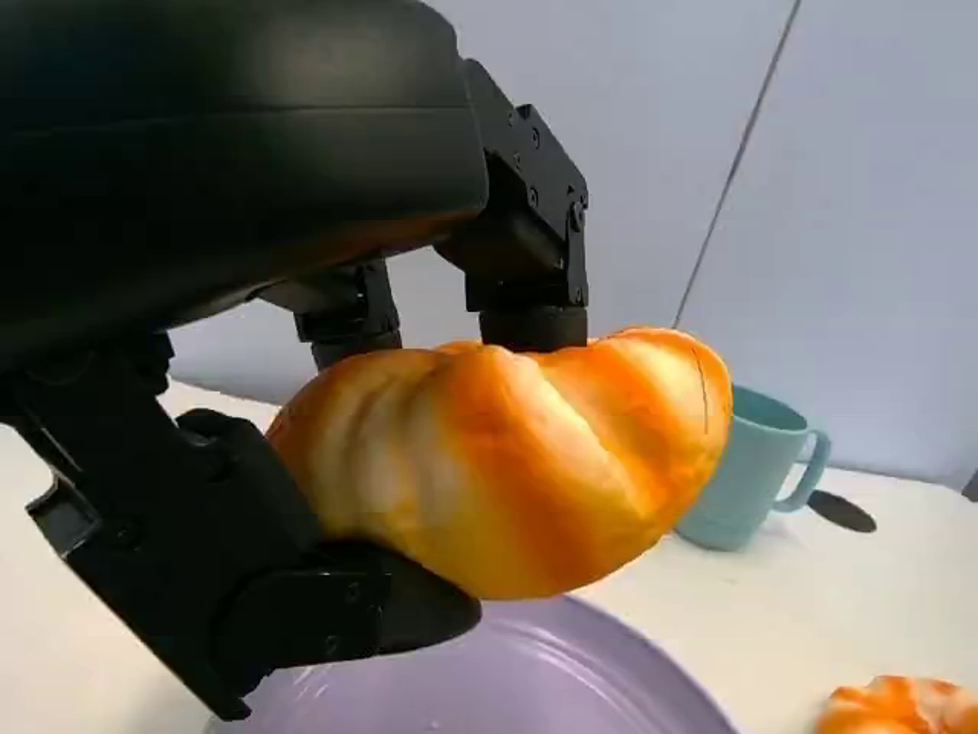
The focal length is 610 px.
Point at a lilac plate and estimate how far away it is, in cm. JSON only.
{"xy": [552, 665], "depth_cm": 26.7}
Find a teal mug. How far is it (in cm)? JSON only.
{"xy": [769, 431], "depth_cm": 36.0}
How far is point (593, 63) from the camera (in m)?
0.389
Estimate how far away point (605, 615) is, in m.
0.277
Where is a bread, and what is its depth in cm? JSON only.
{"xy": [897, 704], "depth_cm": 27.0}
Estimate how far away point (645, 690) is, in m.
0.260
